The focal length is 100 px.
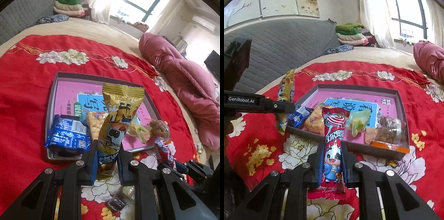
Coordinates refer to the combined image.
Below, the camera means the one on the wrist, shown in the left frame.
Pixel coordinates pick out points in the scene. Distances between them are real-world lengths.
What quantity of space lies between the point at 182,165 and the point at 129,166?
0.466 ft

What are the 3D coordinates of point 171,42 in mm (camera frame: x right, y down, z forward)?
(1958, -2194, 2423)

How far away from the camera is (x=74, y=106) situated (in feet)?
0.787

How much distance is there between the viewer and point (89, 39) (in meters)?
0.510

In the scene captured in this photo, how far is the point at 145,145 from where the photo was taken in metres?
0.250

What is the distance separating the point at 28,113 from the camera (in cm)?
17.3

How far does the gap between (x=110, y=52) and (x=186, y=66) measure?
53.4 cm

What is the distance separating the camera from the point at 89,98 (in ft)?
0.896

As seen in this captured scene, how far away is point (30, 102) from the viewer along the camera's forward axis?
7.10 inches

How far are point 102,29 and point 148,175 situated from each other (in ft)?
4.319

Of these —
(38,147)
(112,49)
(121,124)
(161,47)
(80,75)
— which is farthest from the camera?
(161,47)

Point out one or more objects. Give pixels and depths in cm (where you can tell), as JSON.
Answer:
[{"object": "puffed-snack bag", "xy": [95, 122], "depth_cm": 20.1}, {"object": "grey tray", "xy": [50, 108], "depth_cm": 18.9}, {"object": "red bedspread", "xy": [9, 105]}, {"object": "cookie pack", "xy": [68, 133], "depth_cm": 15.5}]

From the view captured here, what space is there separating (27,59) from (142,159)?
19.11 inches

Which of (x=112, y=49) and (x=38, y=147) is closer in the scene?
(x=38, y=147)

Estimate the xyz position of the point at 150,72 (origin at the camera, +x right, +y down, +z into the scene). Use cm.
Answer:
(22.8, -21.0, 53.0)

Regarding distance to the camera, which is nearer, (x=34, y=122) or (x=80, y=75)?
(x=34, y=122)

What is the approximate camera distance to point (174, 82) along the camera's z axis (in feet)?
2.160

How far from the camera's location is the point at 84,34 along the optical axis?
0.592 metres
